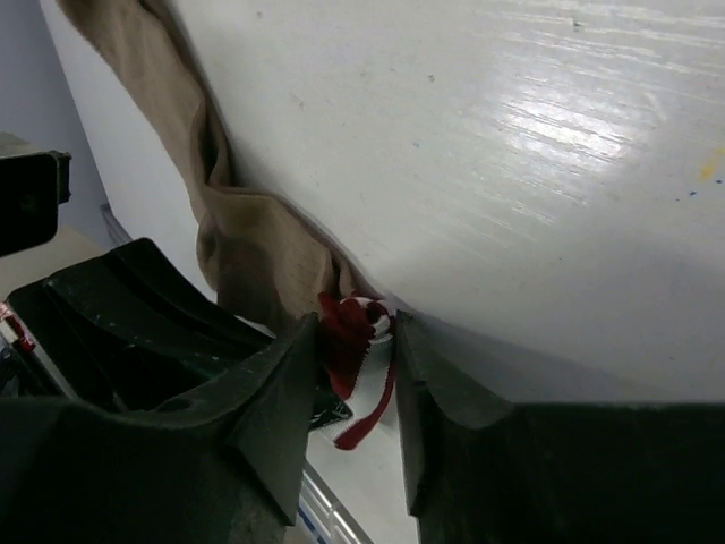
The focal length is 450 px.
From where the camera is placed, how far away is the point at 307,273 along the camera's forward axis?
0.17 metres

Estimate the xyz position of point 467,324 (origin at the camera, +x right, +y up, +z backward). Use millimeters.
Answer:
(27, -15, -126)

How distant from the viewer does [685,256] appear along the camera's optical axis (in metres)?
0.08

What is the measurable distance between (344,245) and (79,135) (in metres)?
0.51

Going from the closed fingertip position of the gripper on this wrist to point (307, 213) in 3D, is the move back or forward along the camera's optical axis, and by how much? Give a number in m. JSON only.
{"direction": "forward", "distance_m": 0.023}

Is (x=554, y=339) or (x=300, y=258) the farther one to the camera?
(x=300, y=258)

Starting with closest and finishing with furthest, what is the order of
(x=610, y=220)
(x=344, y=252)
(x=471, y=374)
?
(x=610, y=220) < (x=471, y=374) < (x=344, y=252)

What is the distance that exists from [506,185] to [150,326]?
0.14 m

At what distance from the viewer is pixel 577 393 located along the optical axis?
0.10 metres

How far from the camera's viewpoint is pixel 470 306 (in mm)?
122

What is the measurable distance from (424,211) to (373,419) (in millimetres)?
85

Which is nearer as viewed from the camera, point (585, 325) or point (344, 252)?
point (585, 325)

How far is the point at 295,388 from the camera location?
0.343 feet

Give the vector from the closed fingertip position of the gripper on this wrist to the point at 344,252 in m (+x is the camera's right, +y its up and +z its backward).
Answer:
(-0.004, 0.025, -0.012)

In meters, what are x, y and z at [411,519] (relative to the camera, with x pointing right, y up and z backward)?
(0.008, -0.047, -0.083)

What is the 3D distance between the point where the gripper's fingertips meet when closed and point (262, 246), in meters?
0.07

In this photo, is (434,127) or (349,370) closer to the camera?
(434,127)

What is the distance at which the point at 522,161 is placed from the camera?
9.3cm

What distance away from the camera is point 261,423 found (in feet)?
0.25

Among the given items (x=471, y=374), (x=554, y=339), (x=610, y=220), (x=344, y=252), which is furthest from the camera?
(x=344, y=252)

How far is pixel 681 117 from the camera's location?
0.227 ft

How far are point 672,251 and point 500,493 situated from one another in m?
0.06

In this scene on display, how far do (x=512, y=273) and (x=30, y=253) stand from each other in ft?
0.64

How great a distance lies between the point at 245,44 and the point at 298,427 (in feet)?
0.44

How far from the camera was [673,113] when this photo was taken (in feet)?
0.23

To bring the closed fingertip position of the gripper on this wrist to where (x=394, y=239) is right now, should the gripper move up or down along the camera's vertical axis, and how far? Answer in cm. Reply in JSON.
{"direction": "up", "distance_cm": 2.8}

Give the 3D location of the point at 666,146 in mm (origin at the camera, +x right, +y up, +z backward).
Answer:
(48, 20, -72)
